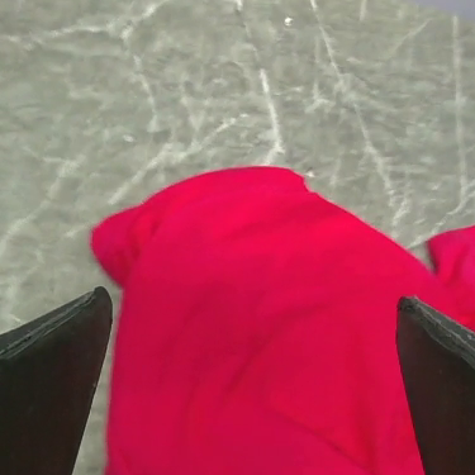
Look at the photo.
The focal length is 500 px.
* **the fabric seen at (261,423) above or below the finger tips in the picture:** Below.
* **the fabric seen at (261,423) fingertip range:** 264mm.
